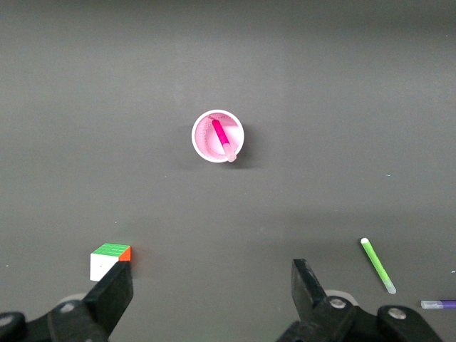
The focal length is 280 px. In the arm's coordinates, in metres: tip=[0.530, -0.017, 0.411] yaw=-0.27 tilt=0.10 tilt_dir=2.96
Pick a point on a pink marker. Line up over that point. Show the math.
Pink marker: pixel (226, 146)
Spot straight below the gripper: (245, 184)
Offset right in the image ≈ -0.027 m
Offset up in the image ≈ 0.079 m
Image right, in the arm's axes = (cos(yaw), sin(yaw)) = (cos(-0.27), sin(-0.27)) = (0.964, -0.267)
Image up, in the arm's axes = (-sin(yaw), cos(yaw)) = (0.267, 0.964)
Move = offset right · image right + offset up · image up = -0.027 · (0.964, -0.267) + 0.079 · (0.267, 0.964) = (-0.005, 0.083) m
Goal = tip + move = (0.530, -0.017) + (-0.005, 0.083) = (0.525, 0.066) m
Distance to move = √((-0.005)² + 0.083²) = 0.083 m
Lined up before moving (within 0.02 m)? 0.083 ≥ 0.02, so no
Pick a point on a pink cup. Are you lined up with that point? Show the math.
Pink cup: pixel (204, 139)
Spot straight below the gripper: (245, 184)
Offset right in the image ≈ -0.078 m
Offset up in the image ≈ 0.094 m
Image right, in the arm's axes = (cos(yaw), sin(yaw)) = (cos(-0.27), sin(-0.27)) = (0.964, -0.267)
Image up, in the arm's axes = (-sin(yaw), cos(yaw)) = (0.267, 0.964)
Move = offset right · image right + offset up · image up = -0.078 · (0.964, -0.267) + 0.094 · (0.267, 0.964) = (-0.050, 0.111) m
Goal = tip + move = (0.530, -0.017) + (-0.050, 0.111) = (0.480, 0.094) m
Distance to move = √((-0.050)² + 0.111²) = 0.122 m
Lined up (within 0.02 m)? 0.122 ≥ 0.02, so no
